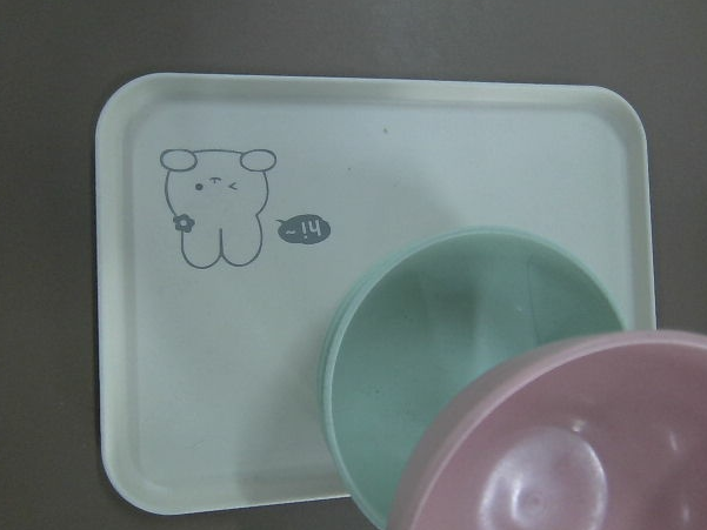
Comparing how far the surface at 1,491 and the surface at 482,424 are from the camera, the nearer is the surface at 482,424.
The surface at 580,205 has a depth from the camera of 0.326 metres.
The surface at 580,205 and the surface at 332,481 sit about 0.213 metres from each other.
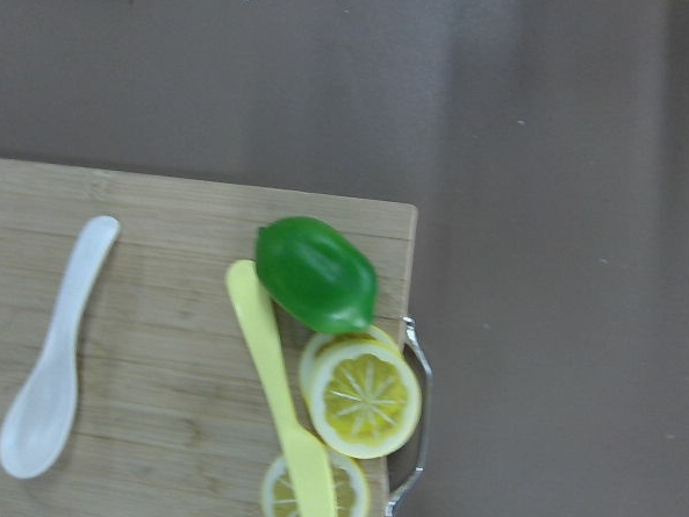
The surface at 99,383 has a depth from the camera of 0.314 metres.
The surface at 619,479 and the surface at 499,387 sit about 0.082 metres from each other.
